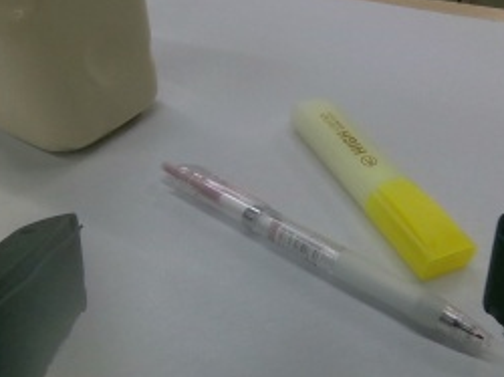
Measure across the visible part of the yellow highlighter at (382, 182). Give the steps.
Real size ≈ 2.3 cm
Edges: (359, 204), (398, 169)
Size in the image = √((398 − 359)² + (204 − 169)²) = 52 px
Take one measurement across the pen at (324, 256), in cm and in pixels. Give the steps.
Real size ≈ 14.6 cm
Edges: (164, 168), (487, 346)
Size in the image = √((487 − 164)² + (346 − 168)²) = 369 px
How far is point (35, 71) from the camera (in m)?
0.190
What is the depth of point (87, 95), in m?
0.211
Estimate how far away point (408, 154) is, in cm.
22.1
